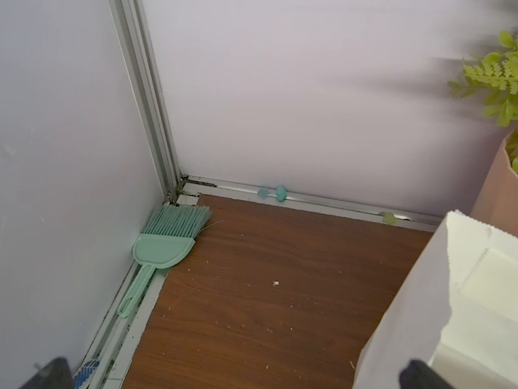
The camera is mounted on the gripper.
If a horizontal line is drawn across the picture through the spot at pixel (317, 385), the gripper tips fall above it.
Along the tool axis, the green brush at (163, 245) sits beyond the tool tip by 35.6 cm.
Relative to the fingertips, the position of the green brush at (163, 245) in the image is higher.
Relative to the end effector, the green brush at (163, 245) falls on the left.
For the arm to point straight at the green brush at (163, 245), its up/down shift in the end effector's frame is 25.1 cm down.
